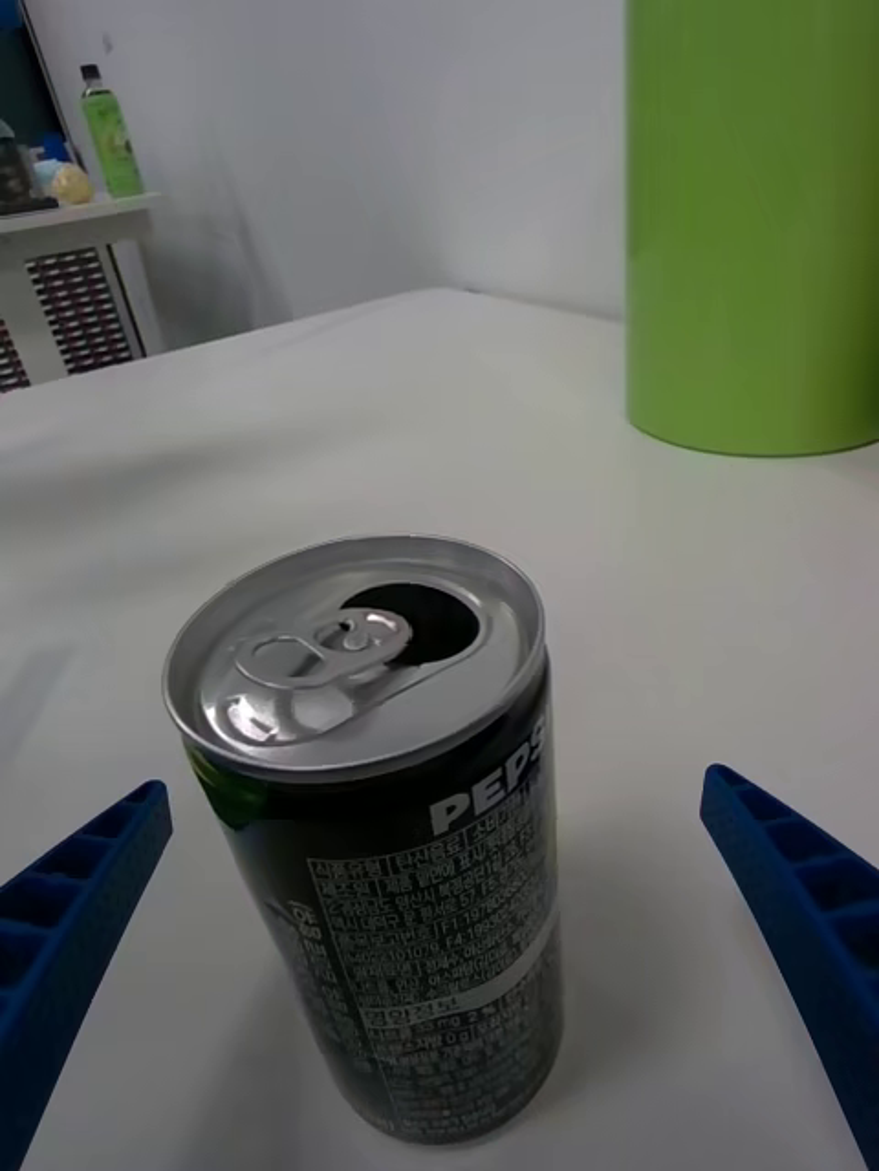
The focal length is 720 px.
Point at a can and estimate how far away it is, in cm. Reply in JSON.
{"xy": [378, 831], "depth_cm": 8.4}
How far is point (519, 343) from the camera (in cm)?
59.5
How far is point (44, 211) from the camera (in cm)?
120.8
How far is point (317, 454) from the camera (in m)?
0.438
